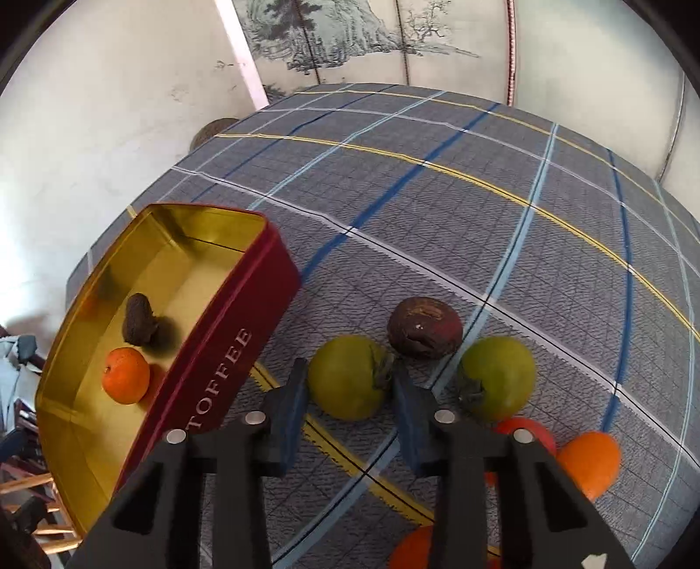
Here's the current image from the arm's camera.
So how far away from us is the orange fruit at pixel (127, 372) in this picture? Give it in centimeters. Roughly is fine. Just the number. 12
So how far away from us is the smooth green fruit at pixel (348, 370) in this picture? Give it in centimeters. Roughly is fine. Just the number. 10
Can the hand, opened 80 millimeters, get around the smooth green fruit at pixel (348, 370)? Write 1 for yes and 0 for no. 1
